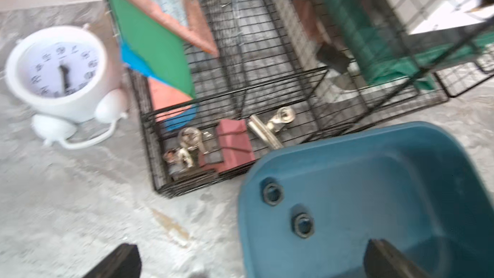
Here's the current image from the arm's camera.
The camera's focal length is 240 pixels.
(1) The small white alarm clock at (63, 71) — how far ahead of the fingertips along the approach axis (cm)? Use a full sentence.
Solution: The along-axis distance from the fingertips to the small white alarm clock at (63, 71) works out to 16.7 centimetres.
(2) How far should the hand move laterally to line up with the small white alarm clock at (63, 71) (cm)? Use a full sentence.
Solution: The side offset from the fingertips to the small white alarm clock at (63, 71) works out to 18.6 centimetres to the left.
